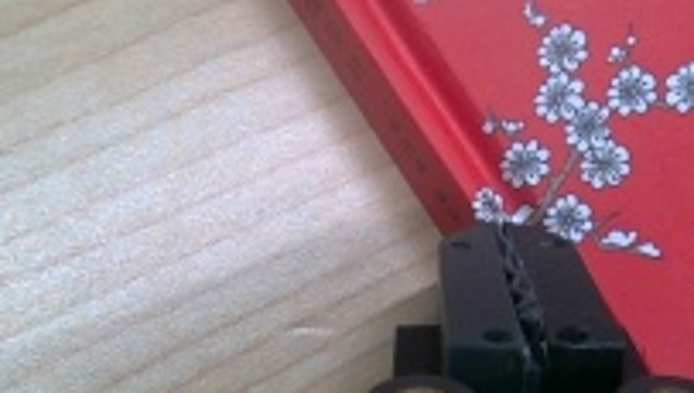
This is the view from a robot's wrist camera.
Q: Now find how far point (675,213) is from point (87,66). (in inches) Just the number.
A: 3.3
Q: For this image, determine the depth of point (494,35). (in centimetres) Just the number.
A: 10.3
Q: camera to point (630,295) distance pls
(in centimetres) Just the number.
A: 9.7
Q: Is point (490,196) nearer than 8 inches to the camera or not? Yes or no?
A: Yes
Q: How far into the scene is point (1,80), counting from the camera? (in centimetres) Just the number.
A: 10.2
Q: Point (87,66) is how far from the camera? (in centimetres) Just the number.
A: 10.6
